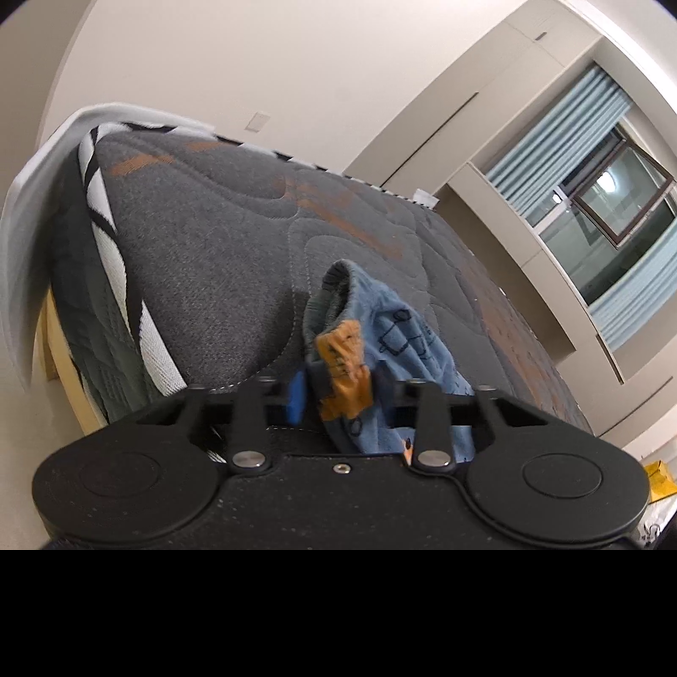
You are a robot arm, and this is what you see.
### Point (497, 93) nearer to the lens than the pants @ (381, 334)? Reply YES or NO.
NO.

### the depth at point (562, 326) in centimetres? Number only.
161.5

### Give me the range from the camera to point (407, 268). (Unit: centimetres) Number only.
44.1

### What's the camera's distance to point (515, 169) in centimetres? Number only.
193.7

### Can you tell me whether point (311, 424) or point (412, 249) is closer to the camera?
point (311, 424)

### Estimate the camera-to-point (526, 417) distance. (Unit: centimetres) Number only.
7.6

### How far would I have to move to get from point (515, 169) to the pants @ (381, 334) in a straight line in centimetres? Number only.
232.2

